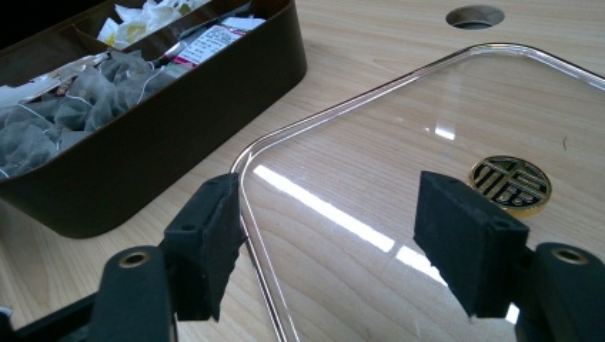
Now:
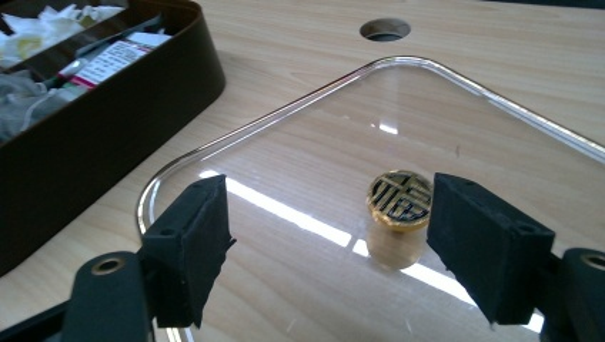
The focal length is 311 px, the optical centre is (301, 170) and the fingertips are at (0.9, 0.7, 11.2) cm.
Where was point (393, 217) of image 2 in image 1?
[498, 202]
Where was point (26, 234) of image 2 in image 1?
[135, 193]
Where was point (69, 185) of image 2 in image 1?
[170, 154]
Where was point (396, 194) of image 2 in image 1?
[501, 179]
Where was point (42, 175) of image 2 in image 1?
[151, 142]
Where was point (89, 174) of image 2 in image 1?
[187, 145]
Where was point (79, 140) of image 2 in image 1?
[182, 113]
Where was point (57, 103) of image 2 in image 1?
[166, 79]
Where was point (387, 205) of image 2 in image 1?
[491, 190]
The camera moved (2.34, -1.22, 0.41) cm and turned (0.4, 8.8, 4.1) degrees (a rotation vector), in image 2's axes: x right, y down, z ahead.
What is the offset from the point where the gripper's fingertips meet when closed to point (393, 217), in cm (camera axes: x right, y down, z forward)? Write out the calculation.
In image 1: (498, 202)
Lens distortion: small
Without the rotation = (498, 202) rotated by (-0.4, -8.8, -4.1) degrees = (438, 190)
Parallax in x = 438 - 393 = 45 px
Pixels from centre = 438 - 301 = 137 px
Depth = (focal length * move right - pixels from centre * move ahead) / parallax = (311 * 2.34 - 137 * 0.41) / 45 = (727.74 - 56.17) / 45 = 671.57 / 45 = 14.9 cm
Right of the camera = (x - centre x) * depth / focal length = (393 - 301) * 14.9 / 311 = 4.4 cm
Down from the camera = (y - centre y) * depth / focal length = (217 - 170) * 14.9 / 311 = 2.3 cm
Offset = (right, down, depth) - fingertips = (4.4, 2.3, 14.9) - (0.9, 0.7, 11.2) = (3.5, 1.6, 3.7) cm
Is that point where the fingertips would close? no
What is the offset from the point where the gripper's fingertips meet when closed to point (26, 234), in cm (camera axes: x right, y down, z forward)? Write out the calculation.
In image 1: (135, 193)
Lens distortion: small
Without the rotation = (135, 193) rotated by (-0.4, -8.8, -4.1) degrees = (70, 213)
Parallax in x = 70 - 26 = 44 px
Pixels from centre = 70 - 301 = -231 px
Depth = (focal length * move right - pixels from centre * move ahead) / parallax = (311 * 2.34 - (-231) * 0.41) / 44 = (727.74 - (-94.71)) / 44 = 822.45 / 44 = 18.7 cm
Right of the camera ~ -16.7 cm
Down from the camera ~ 3.9 cm
Offset = (right, down, depth) - fingertips = (-16.7, 3.9, 18.7) - (0.9, 0.7, 11.2) = (-17.6, 3.2, 7.5) cm
Is that point where the fingertips would close? no
